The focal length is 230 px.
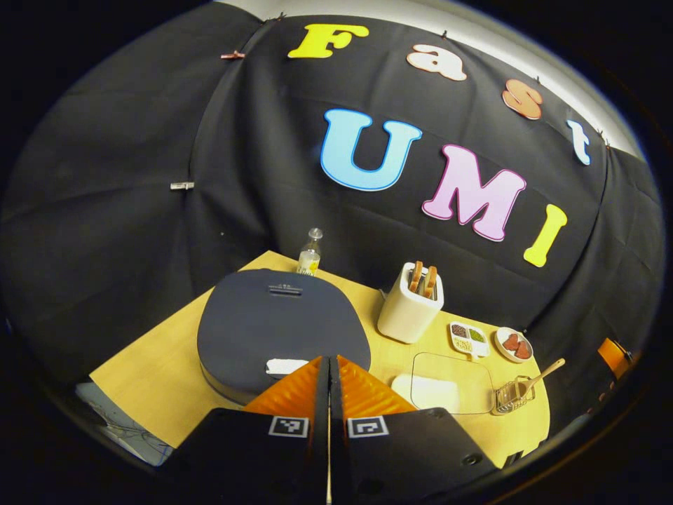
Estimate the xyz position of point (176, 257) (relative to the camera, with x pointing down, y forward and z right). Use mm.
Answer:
(22, 756, -660)

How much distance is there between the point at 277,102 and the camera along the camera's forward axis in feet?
2.028

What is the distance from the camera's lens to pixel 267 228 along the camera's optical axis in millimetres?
782

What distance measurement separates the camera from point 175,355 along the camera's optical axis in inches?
12.02

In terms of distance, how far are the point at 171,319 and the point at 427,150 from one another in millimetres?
892

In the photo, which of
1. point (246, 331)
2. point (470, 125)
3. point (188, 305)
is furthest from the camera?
point (470, 125)

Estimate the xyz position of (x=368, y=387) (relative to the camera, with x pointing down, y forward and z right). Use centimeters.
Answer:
(8.3, 10.0, 1.8)

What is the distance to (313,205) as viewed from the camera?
0.733 metres

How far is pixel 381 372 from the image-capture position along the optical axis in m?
0.433

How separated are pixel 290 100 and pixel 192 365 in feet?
3.030

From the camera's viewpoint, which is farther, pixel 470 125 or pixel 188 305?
pixel 470 125

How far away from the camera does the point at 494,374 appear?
45.0cm

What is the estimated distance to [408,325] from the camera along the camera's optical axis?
51.1cm

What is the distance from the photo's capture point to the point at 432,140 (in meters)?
0.600

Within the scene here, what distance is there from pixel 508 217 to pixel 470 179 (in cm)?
21.5

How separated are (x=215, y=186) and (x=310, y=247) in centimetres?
47.5

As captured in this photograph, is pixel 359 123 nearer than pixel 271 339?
No

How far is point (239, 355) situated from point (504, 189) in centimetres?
88.0

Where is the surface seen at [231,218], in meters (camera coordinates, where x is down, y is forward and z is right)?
(-0.149, 0.779, -0.397)

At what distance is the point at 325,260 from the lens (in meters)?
0.786

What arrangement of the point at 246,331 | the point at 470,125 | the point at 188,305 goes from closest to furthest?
the point at 246,331 → the point at 188,305 → the point at 470,125

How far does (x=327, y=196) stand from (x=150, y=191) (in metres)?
0.636
